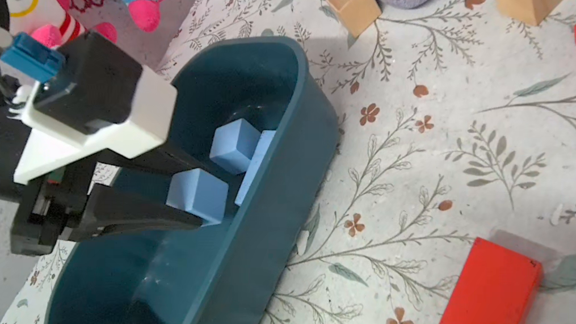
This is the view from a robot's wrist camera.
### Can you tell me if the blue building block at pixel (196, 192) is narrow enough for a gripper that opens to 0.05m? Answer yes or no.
yes

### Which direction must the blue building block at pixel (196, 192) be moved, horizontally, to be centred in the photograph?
right

